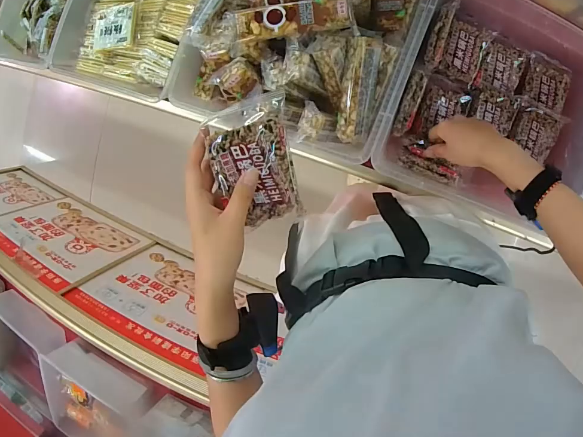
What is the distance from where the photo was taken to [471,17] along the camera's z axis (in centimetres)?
45.8

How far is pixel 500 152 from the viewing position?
0.344 metres

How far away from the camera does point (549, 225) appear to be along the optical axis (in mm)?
299

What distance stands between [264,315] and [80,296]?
84.6cm

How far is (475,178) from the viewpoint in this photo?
1.798ft

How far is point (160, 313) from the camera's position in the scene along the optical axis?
1049 mm

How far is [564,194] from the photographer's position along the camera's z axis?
282 mm

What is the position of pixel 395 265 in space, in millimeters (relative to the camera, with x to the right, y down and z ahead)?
(101, 46, 349)

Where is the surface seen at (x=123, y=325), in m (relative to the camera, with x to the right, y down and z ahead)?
(-0.483, 0.288, 0.926)

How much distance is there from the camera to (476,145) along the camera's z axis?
1.204 ft

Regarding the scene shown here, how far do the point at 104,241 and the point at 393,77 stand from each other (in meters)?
1.251

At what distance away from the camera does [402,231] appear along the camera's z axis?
1.266 feet

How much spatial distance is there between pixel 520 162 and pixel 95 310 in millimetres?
1045

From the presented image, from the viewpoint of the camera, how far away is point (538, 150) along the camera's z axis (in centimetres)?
46.9

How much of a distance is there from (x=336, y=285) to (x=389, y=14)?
34.4cm

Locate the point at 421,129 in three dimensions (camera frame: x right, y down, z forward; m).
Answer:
(0.192, -0.136, 0.518)

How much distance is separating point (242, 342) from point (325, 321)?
119mm
